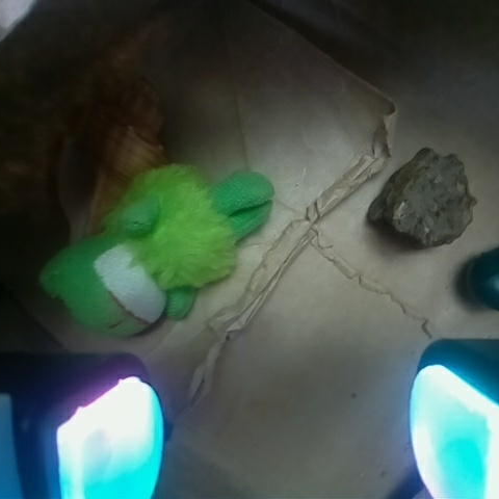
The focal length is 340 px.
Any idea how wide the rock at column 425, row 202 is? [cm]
3.2 centimeters.

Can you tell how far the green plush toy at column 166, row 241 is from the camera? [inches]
4.0 inches.

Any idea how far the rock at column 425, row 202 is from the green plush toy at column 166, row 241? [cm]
8.5 centimeters.

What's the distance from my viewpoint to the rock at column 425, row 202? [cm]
11.3 centimeters.

